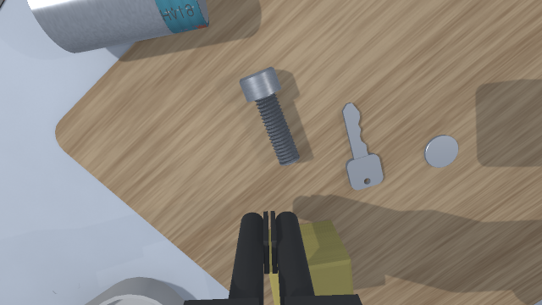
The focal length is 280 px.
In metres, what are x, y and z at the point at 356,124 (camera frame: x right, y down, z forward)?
(0.047, -0.015, 0.153)

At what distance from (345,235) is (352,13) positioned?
12.8cm

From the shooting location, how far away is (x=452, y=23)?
14.3 cm

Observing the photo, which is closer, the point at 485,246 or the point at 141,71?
the point at 141,71

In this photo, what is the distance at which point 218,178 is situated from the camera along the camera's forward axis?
0.525 ft

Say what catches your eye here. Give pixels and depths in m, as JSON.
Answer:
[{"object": "bolt", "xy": [271, 112], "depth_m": 0.137}, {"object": "key", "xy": [361, 158], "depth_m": 0.157}, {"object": "block", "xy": [321, 261], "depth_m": 0.135}, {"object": "coin", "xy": [440, 151], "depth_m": 0.160}]

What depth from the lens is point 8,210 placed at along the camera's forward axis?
16.2 cm

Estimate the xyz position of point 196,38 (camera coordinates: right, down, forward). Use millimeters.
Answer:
(-38, -57, 139)

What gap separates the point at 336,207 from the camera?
0.169 m

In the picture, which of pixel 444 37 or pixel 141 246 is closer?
pixel 444 37

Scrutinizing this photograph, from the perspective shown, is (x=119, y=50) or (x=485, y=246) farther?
(x=485, y=246)

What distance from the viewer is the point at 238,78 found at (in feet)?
0.477

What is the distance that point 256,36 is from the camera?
140 mm

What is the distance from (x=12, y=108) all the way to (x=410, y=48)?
0.212 meters

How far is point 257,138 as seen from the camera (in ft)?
0.508

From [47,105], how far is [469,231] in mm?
260

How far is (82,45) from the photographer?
0.382 feet

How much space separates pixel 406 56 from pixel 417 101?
0.083ft
